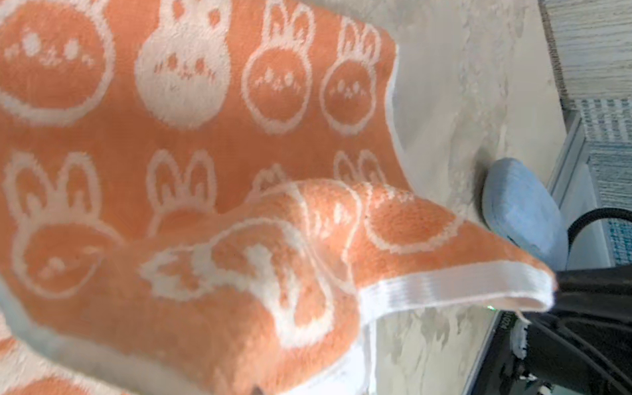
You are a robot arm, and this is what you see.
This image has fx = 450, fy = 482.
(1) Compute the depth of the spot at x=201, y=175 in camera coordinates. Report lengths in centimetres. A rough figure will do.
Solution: It's about 20 centimetres away.
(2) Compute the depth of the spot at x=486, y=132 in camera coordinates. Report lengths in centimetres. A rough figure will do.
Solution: It's about 45 centimetres away.
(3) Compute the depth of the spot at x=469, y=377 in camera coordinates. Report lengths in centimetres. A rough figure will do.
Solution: It's about 45 centimetres away.
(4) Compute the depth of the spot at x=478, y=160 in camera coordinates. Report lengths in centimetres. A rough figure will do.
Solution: It's about 44 centimetres away.
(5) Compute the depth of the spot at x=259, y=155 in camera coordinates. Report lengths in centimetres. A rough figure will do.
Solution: It's about 23 centimetres away.
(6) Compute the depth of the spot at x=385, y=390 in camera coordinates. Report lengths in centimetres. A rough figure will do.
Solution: It's about 35 centimetres away.
